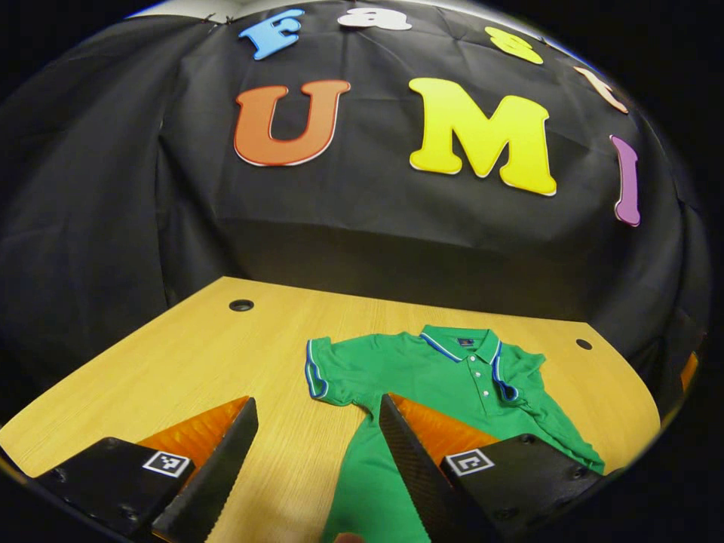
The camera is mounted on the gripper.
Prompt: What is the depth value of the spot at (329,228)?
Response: 0.513 m

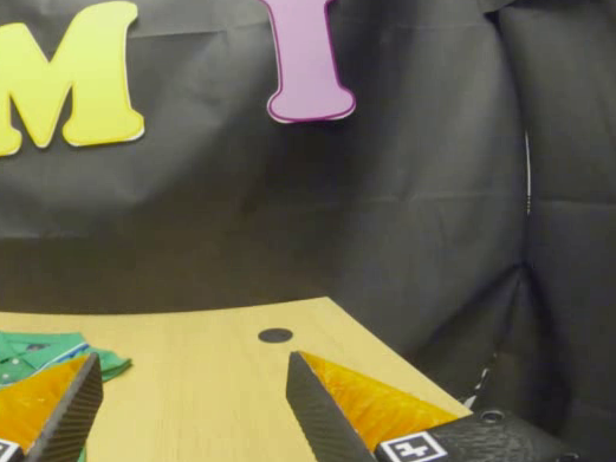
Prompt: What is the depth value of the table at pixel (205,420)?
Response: 0.350 m

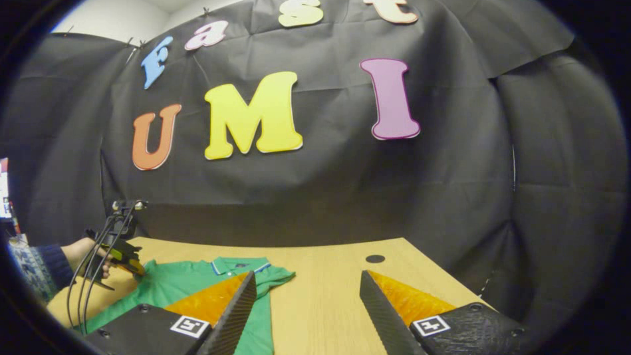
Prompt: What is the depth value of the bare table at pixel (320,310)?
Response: 0.323 m

